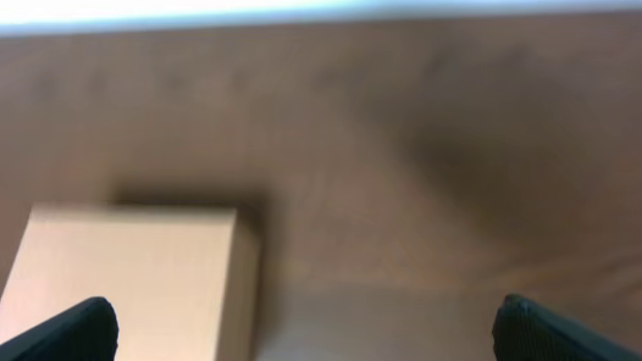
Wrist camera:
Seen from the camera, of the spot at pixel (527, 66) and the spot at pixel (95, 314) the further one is the spot at pixel (527, 66).
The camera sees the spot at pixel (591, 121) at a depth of 44.2 cm.
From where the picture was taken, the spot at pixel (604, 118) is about 44.1 cm away.
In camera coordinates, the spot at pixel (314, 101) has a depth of 48.3 cm.
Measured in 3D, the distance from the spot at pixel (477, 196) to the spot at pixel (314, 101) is 21.4 cm.
